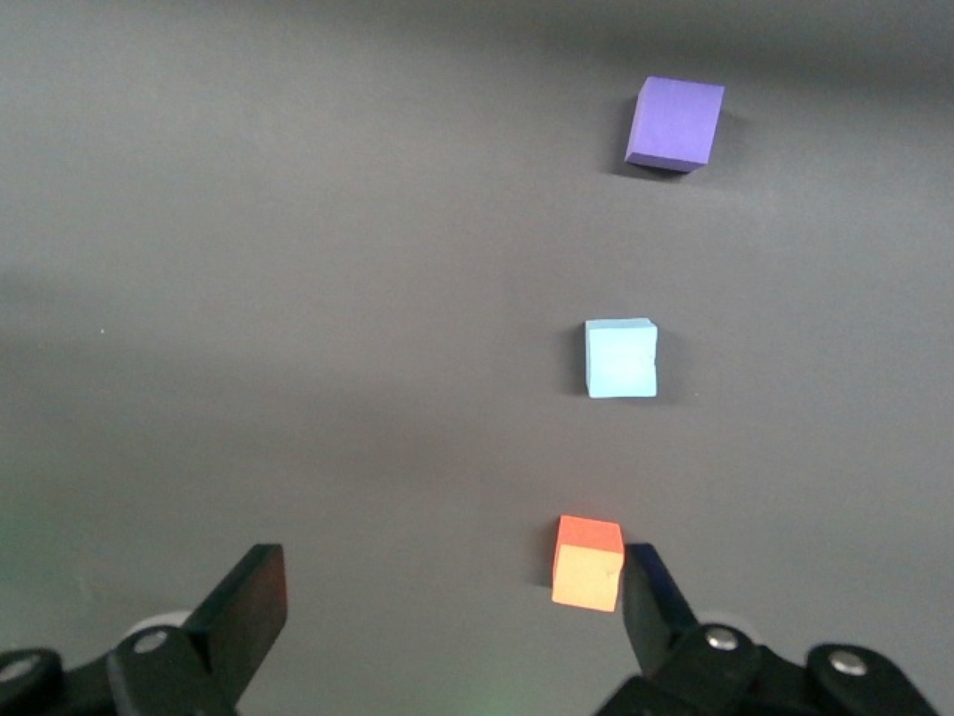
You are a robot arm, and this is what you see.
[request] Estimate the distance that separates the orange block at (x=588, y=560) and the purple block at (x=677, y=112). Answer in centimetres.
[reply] Approximately 40.0 cm.
